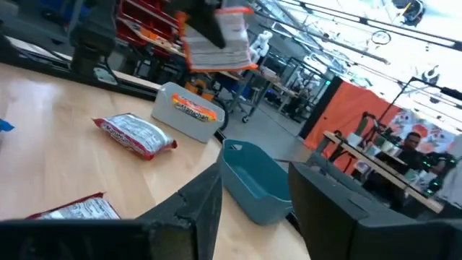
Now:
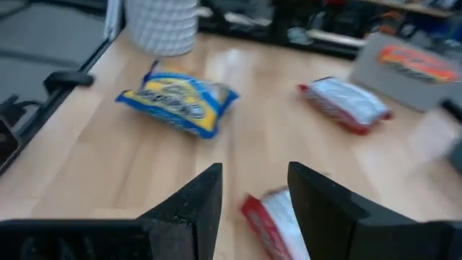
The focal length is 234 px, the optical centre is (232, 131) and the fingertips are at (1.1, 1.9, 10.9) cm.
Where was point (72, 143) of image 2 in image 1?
out of view
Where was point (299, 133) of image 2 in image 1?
[89, 163]
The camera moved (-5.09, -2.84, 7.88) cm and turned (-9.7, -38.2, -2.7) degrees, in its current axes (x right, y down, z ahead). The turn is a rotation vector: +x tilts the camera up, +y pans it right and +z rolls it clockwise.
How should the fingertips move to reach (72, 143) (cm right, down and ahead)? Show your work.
Same point in image 1: out of view, so can't triangulate
Depth ~ 26.3 cm
Right of the camera = (x - centre x) * depth / focal length = (72 - 232) * 26.3 / 234 = -18.0 cm
Down from the camera = (y - centre y) * depth / focal length = (143 - 131) * 26.3 / 234 = 1.3 cm
Offset = (right, down, depth) - fingertips = (-18.0, 1.3, 26.3) - (1.1, 1.9, 10.9) = (-19.1, -0.6, 15.4) cm
Would the fingertips close on that exact spot? no
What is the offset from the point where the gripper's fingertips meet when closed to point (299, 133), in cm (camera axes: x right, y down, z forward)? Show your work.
Same point in image 1: (89, 163)
Lens distortion: small
Corrected for the turn = (89, 163) rotated by (9.7, 38.2, 2.7) degrees = (260, 118)
Disparity in x = 260 - 299 = -39 px
Pixels from centre = 260 - 232 = 28 px
Depth = (focal length * move right - pixels from centre * move ahead) / disparity = (234 * (-5.09) - 28 * 7.88) / (-39) = (-1191.06 - 220.64) / (-39) = -1411.7 / (-39) = 36.2 cm
Right of the camera = (x - centre x) * depth / focal length = (299 - 232) * 36.2 / 234 = 10.4 cm
Down from the camera = (y - centre y) * depth / focal length = (133 - 131) * 36.2 / 234 = 0.3 cm
Offset = (right, down, depth) - fingertips = (10.4, 0.3, 36.2) - (1.1, 1.9, 10.9) = (9.3, -1.6, 25.3) cm
Would the fingertips close on that exact spot? no
